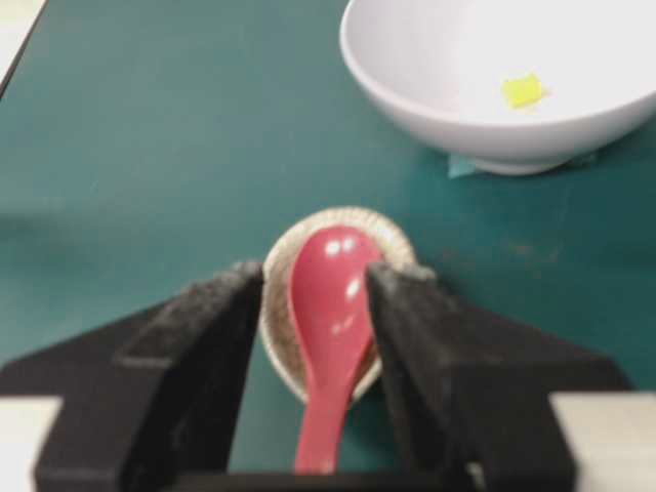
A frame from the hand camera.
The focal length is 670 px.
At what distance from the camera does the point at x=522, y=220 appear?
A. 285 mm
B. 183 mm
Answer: A
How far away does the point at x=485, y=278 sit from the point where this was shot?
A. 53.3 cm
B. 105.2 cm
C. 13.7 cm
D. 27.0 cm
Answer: D
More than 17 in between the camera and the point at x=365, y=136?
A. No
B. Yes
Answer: A
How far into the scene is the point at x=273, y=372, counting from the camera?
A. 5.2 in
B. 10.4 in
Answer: B
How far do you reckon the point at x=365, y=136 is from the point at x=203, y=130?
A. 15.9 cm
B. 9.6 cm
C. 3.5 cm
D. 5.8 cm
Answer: B
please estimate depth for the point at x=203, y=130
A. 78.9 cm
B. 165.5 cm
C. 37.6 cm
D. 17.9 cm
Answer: C
